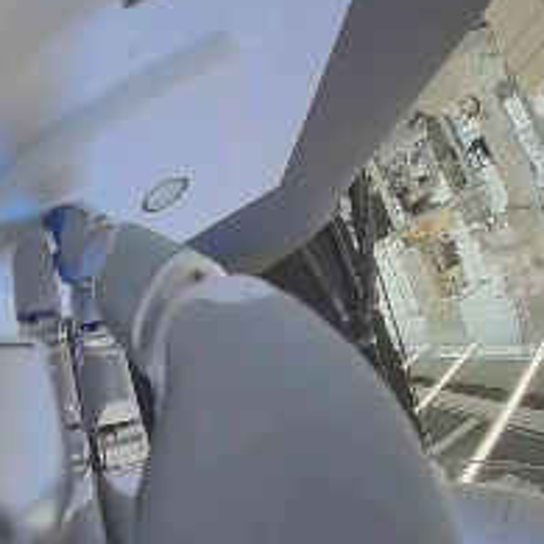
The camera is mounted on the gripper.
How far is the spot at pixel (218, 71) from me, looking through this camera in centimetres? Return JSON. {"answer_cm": 12.0}
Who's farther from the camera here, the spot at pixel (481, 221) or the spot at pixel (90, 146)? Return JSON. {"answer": "spot at pixel (481, 221)"}
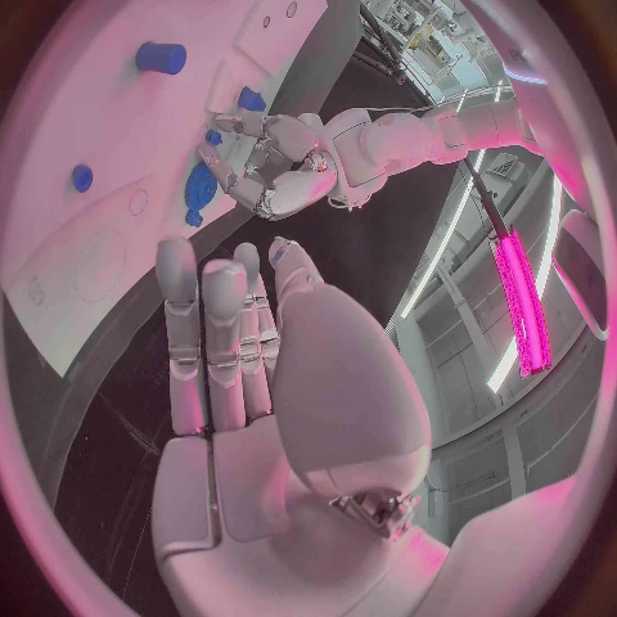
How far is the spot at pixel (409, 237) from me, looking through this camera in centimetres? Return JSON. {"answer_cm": 93.8}
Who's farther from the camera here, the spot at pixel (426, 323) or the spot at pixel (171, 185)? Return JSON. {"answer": "spot at pixel (426, 323)"}
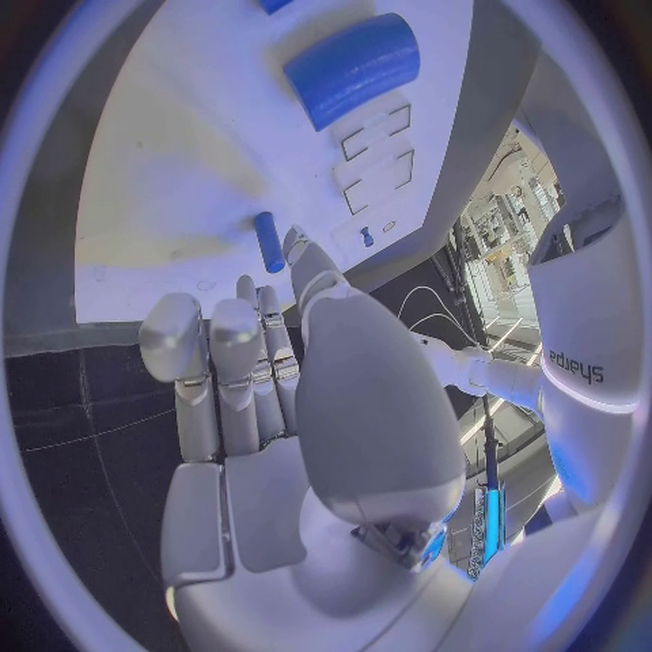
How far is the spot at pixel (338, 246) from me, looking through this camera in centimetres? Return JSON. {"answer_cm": 26.0}
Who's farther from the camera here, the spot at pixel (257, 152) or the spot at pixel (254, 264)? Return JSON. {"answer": "spot at pixel (254, 264)"}
